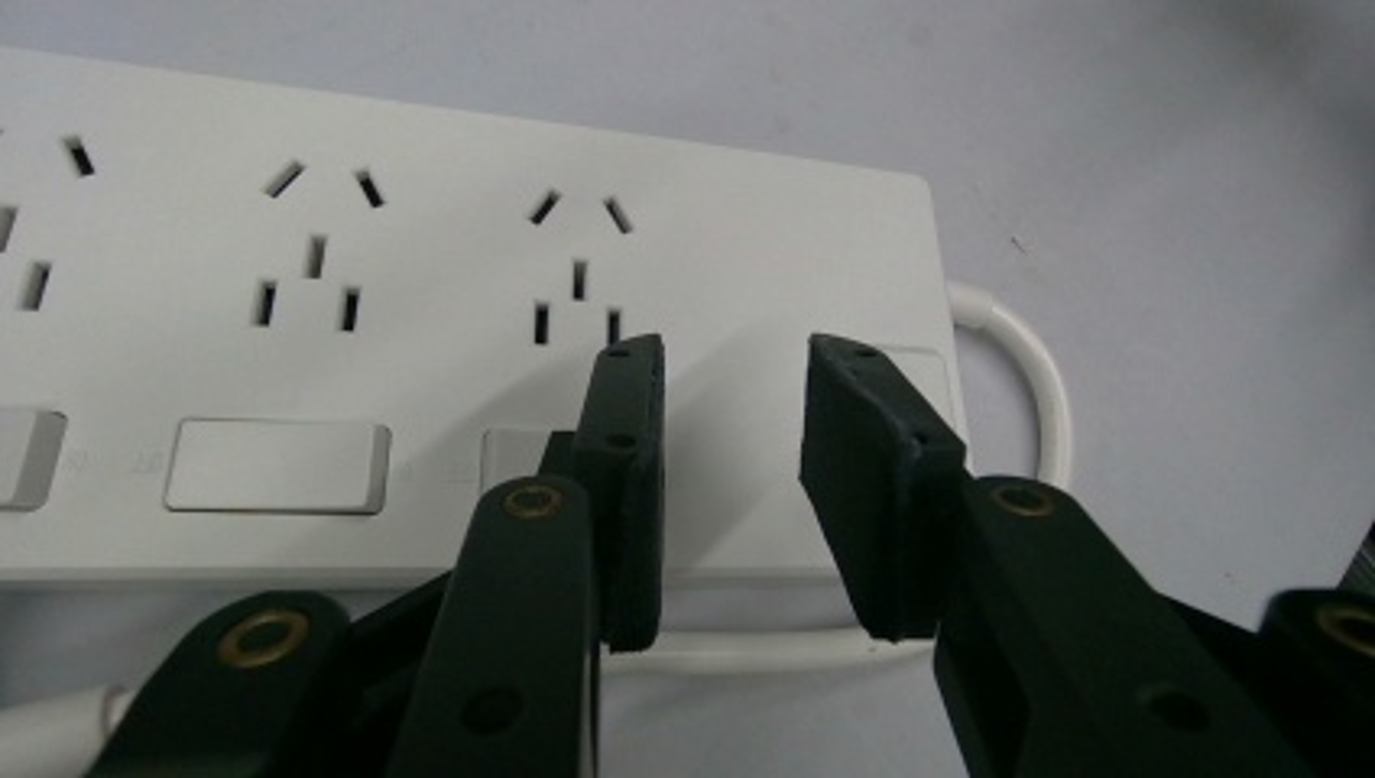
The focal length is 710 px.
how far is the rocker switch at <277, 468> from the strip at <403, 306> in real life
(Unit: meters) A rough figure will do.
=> Straight line: 0.03 meters.
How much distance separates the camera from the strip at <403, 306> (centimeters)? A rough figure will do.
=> 12 centimeters, roughly.
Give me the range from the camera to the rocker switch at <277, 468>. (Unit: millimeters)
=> Roughly 104 millimeters.
